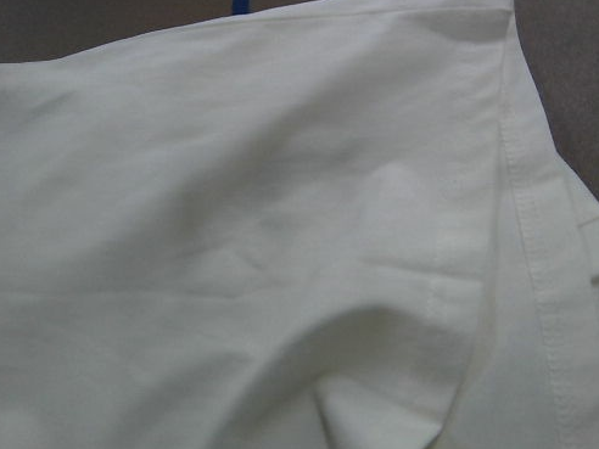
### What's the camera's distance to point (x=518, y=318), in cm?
20.2 cm

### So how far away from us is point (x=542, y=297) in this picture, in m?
0.202 m

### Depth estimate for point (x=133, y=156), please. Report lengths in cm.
26.6 cm

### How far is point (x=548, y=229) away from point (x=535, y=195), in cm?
1.5 cm

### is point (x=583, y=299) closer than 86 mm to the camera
Nope

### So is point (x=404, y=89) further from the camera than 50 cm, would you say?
Nope

